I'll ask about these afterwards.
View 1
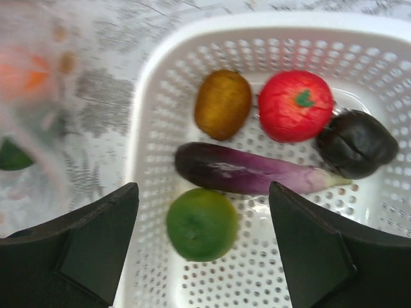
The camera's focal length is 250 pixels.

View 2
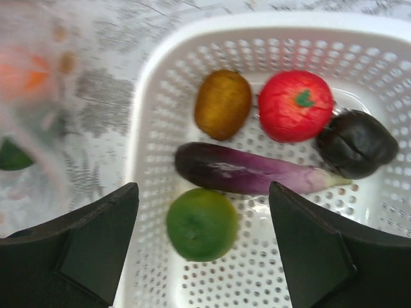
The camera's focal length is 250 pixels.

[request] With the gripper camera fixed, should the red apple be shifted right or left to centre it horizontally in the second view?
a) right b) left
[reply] b
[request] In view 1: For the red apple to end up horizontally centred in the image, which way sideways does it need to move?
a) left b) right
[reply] a
